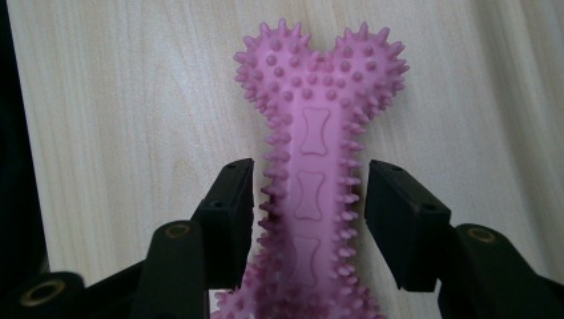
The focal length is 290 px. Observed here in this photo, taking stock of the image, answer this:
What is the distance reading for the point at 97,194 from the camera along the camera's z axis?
0.422 feet

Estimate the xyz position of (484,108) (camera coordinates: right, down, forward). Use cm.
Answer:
(8.1, -2.0, 11.4)

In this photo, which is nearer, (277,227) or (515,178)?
(277,227)

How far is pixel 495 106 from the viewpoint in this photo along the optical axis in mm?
114

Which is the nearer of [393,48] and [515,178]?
[393,48]

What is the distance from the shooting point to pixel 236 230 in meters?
0.072

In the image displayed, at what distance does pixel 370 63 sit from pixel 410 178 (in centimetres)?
3.6

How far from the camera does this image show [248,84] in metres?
0.083

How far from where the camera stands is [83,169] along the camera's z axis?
0.426 ft

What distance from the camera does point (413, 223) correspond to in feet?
0.221

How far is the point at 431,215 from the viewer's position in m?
0.065

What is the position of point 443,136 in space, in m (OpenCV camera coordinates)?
(0.065, -0.009, 0.116)

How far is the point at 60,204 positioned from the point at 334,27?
14.5 centimetres

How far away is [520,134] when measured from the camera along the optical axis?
4.44 inches

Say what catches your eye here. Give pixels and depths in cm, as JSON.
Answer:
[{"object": "pink spiky bone-shaped toy", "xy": [319, 100], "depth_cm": 9.5}]

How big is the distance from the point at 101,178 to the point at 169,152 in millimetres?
34

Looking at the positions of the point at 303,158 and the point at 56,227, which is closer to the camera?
the point at 303,158

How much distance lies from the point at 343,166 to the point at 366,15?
0.229ft
